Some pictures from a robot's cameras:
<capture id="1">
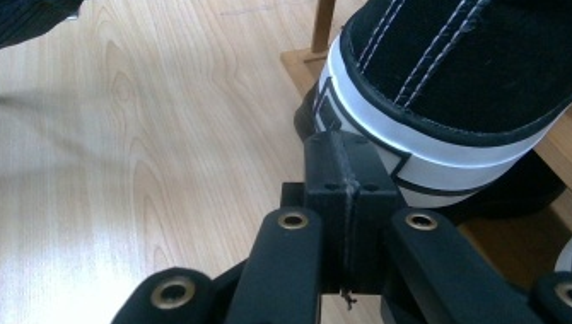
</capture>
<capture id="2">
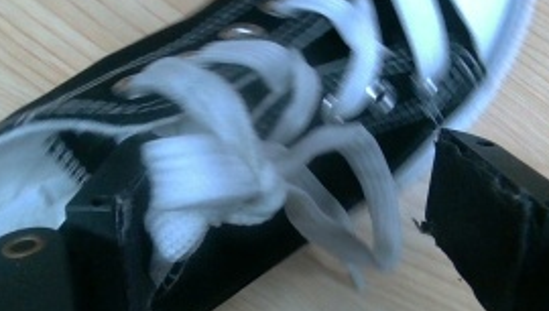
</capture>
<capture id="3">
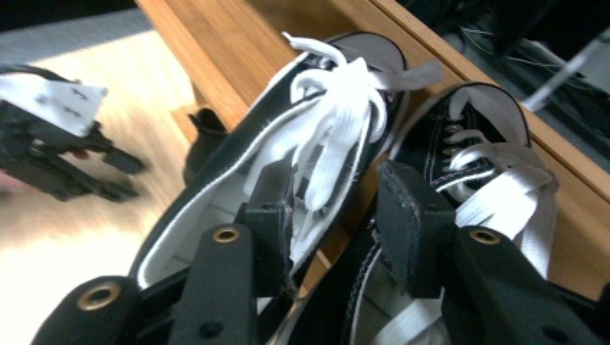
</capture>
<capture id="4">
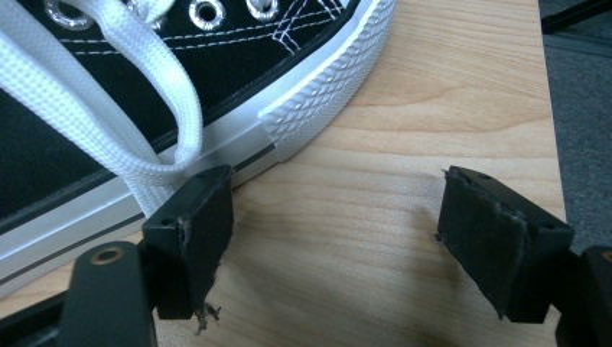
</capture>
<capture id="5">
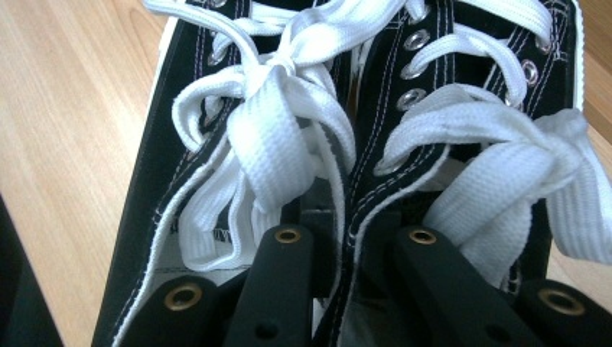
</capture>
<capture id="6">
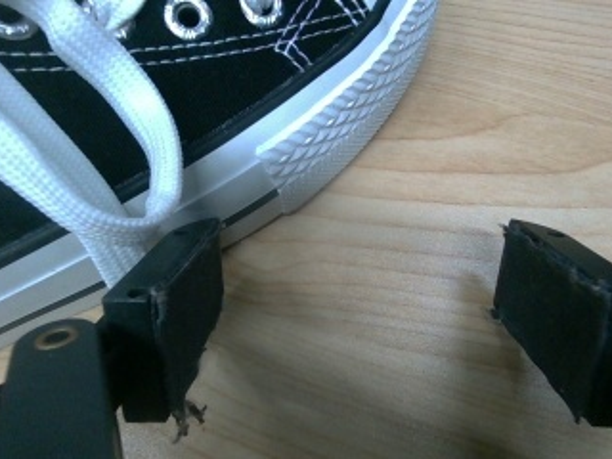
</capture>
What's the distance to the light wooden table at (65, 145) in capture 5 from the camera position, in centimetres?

19.5

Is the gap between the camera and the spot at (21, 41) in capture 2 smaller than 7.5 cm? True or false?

false

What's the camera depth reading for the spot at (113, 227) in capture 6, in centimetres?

6.9

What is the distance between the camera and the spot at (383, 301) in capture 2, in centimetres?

16.9

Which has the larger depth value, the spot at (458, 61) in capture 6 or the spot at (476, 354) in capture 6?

spot at (458, 61) in capture 6

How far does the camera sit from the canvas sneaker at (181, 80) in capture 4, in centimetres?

8.1

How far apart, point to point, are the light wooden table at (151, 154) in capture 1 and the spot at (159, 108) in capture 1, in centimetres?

5.8

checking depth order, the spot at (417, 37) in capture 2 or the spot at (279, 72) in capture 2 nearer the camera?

spot at (279, 72) in capture 2

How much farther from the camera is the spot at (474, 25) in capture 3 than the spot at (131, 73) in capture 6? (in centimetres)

138.6

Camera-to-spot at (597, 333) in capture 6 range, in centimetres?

6.2

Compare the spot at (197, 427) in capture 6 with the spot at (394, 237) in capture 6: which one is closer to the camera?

spot at (197, 427) in capture 6

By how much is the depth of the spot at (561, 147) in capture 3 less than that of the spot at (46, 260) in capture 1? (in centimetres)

5.9

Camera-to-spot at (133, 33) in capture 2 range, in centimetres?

16.2

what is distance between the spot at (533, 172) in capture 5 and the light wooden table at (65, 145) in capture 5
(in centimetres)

23.8

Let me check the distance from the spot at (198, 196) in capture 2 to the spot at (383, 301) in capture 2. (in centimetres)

11.1

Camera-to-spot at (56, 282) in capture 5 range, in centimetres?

17.6

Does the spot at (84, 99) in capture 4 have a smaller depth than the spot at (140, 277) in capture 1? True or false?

true

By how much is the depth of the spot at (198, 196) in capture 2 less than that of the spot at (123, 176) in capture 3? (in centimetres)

30.0

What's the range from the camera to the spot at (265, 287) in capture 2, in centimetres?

15.9

